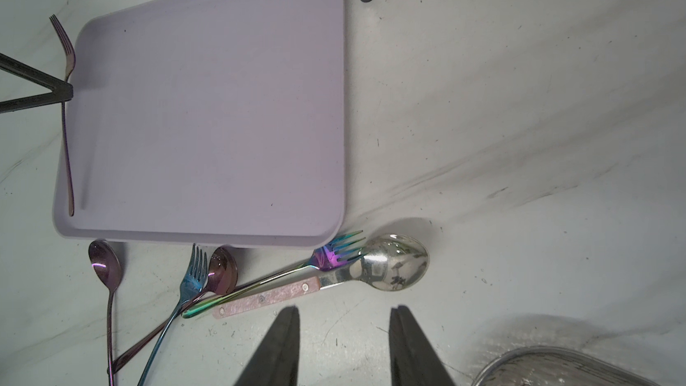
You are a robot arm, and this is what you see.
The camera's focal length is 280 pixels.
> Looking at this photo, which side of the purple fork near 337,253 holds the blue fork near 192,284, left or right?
Left.
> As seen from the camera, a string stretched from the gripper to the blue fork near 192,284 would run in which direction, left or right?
Left.
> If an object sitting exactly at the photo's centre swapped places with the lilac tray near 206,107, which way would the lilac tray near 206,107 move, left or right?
Right.
